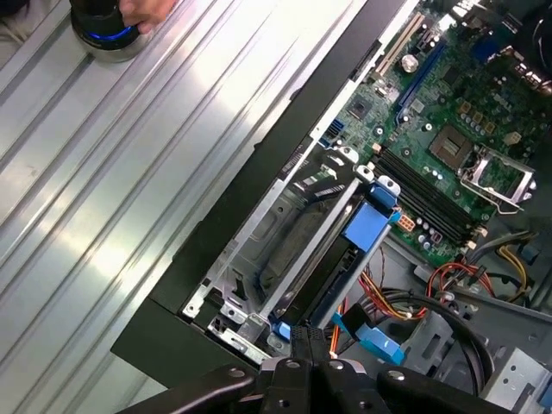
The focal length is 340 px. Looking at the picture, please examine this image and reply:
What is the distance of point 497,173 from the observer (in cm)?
39.7

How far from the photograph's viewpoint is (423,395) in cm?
9.9

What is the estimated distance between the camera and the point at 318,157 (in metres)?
0.248

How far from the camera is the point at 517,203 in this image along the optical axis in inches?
14.72

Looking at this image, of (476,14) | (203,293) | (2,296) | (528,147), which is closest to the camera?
(203,293)

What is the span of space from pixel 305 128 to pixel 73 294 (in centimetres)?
30.1

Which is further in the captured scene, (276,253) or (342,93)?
(276,253)

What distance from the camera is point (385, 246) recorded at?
38.8 cm

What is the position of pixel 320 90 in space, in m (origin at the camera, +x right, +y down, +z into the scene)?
(0.027, -0.073, 0.205)

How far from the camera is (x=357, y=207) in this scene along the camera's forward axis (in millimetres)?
226

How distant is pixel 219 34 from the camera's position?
37.4cm

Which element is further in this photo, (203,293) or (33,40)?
(33,40)

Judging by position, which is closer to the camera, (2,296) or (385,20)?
(385,20)

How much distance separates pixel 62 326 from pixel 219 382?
0.325 meters

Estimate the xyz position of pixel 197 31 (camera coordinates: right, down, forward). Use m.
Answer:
(-0.086, -0.197, 0.370)

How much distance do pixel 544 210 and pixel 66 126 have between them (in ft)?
1.637

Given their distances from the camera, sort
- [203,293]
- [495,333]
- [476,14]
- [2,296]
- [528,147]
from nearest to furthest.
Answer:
1. [203,293]
2. [495,333]
3. [2,296]
4. [476,14]
5. [528,147]

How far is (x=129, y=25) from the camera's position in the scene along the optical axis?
324mm

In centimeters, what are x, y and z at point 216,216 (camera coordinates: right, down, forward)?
(-3.4, 0.3, 19.4)

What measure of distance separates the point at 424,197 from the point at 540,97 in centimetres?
19.7

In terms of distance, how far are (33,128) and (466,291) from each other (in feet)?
1.549

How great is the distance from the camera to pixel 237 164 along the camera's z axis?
1.230 feet

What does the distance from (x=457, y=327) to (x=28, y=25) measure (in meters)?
0.516
